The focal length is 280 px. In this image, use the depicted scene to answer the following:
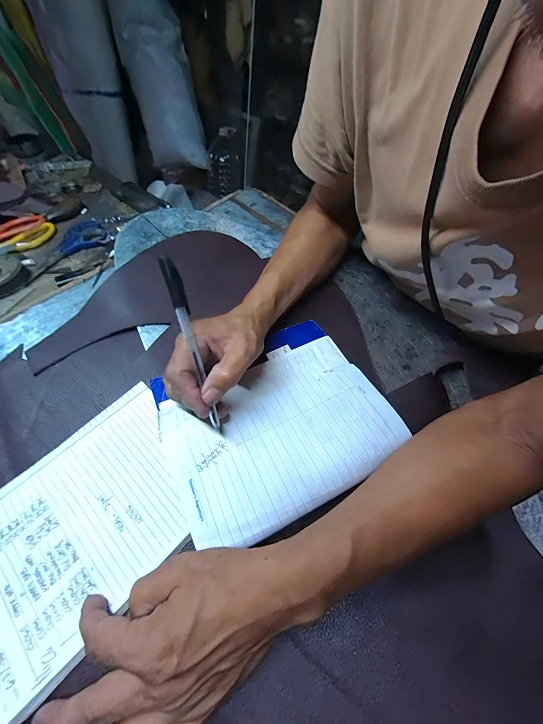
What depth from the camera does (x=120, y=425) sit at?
0.914 ft

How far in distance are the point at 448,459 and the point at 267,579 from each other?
0.525ft

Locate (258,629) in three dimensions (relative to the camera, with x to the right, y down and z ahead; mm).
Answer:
(-8, 169, 177)

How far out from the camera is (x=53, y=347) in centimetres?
34.3

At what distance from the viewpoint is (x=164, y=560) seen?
0.22m

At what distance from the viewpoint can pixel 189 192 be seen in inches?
64.84

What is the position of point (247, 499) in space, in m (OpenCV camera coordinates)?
(-0.021, 0.117, 0.238)

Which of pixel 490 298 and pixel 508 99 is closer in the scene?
pixel 508 99

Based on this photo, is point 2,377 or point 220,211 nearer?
point 2,377

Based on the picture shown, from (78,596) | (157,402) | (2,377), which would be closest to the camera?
(78,596)

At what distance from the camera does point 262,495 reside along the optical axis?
23.9cm

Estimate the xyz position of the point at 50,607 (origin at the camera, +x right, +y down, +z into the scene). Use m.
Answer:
(-0.163, 0.181, 0.206)

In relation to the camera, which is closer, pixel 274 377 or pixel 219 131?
pixel 274 377

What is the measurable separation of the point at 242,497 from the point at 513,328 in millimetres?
265

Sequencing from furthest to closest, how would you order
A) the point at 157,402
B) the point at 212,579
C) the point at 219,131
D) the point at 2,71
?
the point at 219,131
the point at 2,71
the point at 157,402
the point at 212,579

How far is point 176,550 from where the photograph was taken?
0.23 m

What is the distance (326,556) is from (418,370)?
23.6cm

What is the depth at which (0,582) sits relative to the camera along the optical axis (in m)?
0.21

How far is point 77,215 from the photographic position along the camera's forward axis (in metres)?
0.54

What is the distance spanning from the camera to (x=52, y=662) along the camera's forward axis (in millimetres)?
189

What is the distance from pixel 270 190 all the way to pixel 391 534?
1871 millimetres

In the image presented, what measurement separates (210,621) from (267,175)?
1905 mm

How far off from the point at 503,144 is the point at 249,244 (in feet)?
1.12
